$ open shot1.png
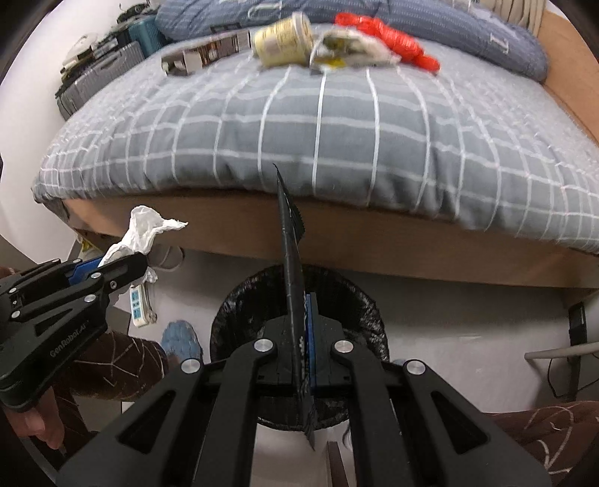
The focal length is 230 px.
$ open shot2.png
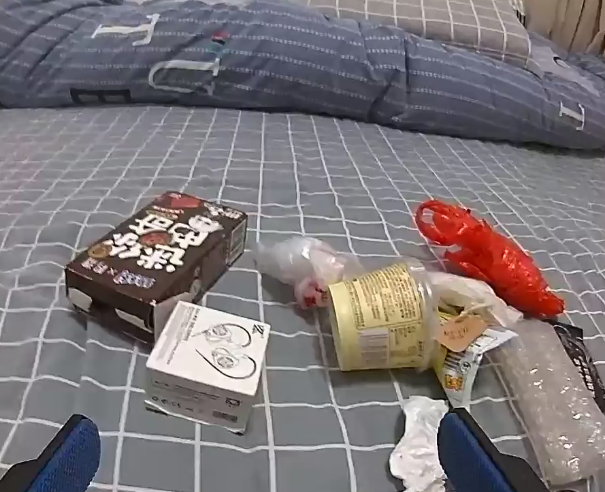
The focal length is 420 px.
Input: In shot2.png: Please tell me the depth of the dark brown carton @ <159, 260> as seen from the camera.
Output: 0.311 meters
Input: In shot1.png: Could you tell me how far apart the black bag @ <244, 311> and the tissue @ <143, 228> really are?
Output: 0.287 meters
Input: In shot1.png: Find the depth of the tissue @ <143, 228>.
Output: 0.138 meters
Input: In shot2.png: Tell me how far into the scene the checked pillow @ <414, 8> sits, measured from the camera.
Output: 0.956 meters
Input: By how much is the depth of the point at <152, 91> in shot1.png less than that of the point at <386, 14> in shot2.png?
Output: 0.697 meters
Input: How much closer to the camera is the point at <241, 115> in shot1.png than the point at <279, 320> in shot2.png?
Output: 0.161 meters
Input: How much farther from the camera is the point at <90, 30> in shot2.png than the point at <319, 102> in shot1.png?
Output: 0.614 meters
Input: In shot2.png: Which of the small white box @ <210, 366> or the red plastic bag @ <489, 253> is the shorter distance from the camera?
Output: the small white box
